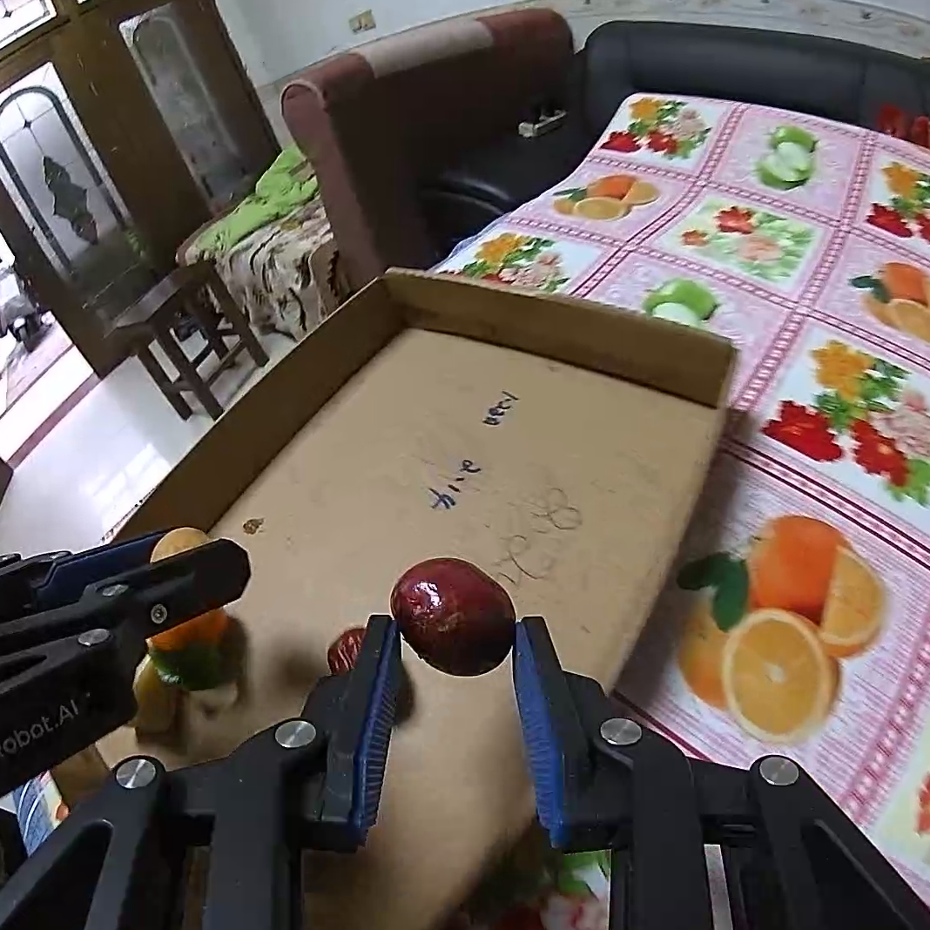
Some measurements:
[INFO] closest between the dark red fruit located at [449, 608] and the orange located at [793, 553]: the dark red fruit
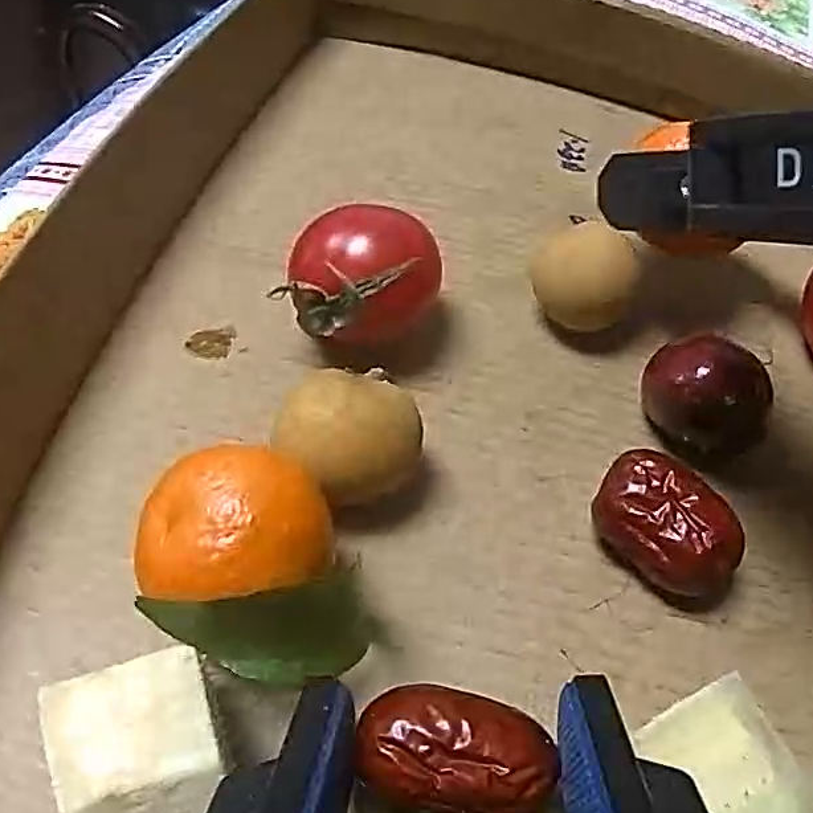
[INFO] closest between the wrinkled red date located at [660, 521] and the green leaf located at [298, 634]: the green leaf
